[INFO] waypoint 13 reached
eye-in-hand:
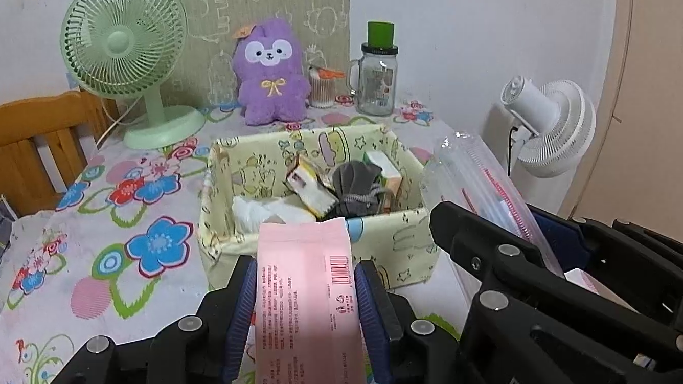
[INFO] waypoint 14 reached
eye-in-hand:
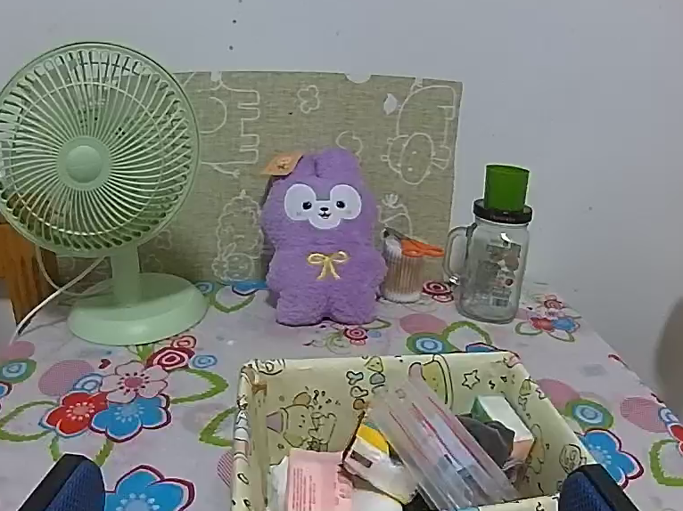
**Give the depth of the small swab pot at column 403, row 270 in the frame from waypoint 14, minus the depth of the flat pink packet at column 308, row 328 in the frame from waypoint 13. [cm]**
58.3cm

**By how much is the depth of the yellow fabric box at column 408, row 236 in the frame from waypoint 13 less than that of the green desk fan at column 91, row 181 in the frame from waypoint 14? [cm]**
23.0cm

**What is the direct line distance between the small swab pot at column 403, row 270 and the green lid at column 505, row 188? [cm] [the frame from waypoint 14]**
16.7cm

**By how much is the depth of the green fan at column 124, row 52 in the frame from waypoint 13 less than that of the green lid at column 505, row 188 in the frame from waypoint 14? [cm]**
21.2cm

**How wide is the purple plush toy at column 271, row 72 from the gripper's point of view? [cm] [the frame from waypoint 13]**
13.1cm

